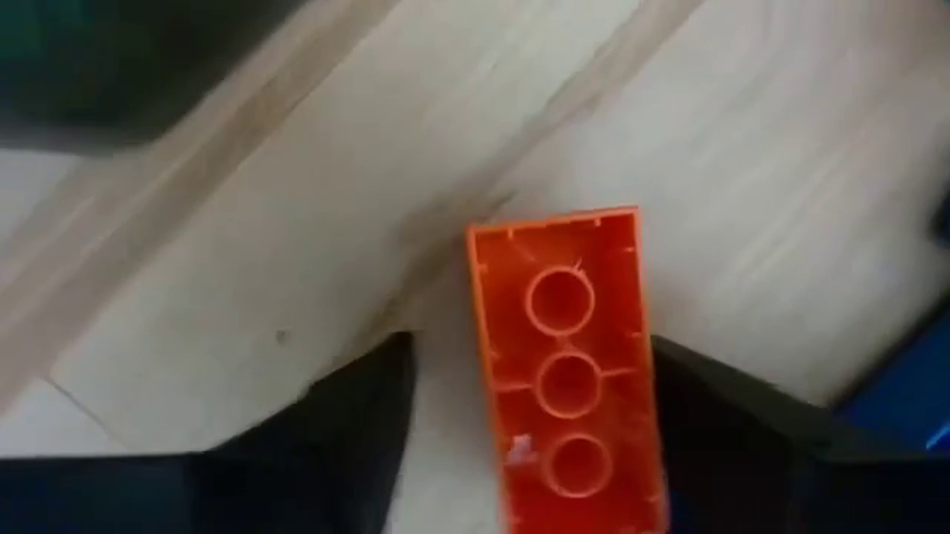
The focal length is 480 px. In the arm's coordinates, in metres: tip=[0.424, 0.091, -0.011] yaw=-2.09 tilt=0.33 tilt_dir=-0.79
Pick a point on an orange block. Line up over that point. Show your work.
Orange block: pixel (564, 368)
Where the gripper would land: (522, 350)
Gap right in the image ≈ 0.002 m
Gap up in the image ≈ 0.003 m
Image right, in the arm's axes = (cos(yaw), sin(yaw)) = (cos(-2.09), sin(-2.09)) = (-0.496, -0.868)
Image up, in the arm's axes = (-sin(yaw), cos(yaw)) = (0.868, -0.496)
Move = gap right × image right + gap up × image up = 0.002 × (-0.496, -0.868) + 0.003 × (0.868, -0.496) = (0.002, -0.003) m
New position = tip + move = (0.424, 0.091) + (0.002, -0.003) = (0.426, 0.088) m
Distance to move = √(0.002² + (-0.003)²) = 0.004 m
Lined up already (within 0.02 m)? 0.004 < 0.02, so yes
